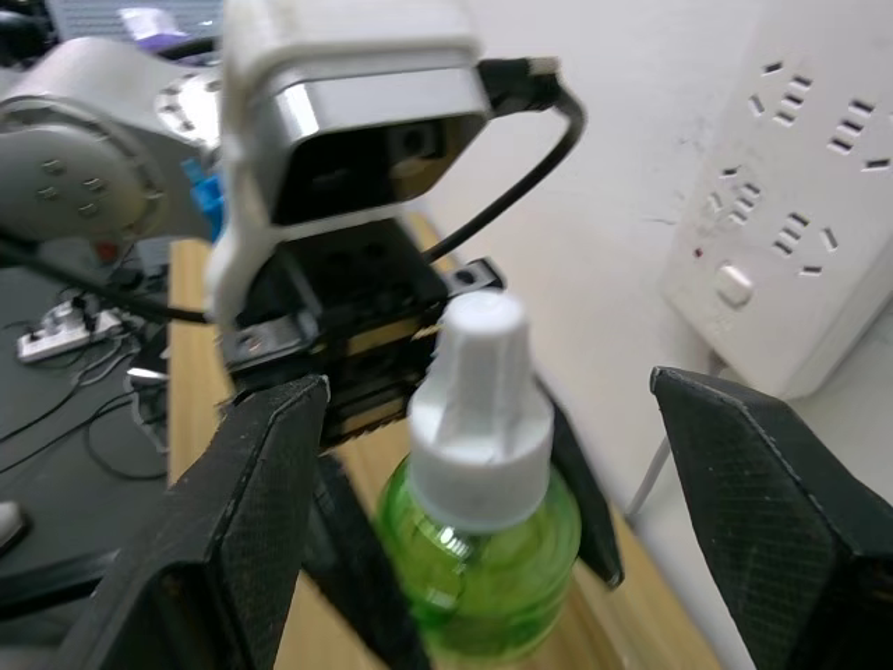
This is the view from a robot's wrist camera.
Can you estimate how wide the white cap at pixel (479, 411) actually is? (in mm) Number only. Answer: 27
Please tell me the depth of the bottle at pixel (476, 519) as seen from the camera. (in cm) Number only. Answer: 10.5
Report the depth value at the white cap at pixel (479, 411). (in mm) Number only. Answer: 94
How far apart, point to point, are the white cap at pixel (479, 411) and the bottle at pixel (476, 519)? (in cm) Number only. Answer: 2.5
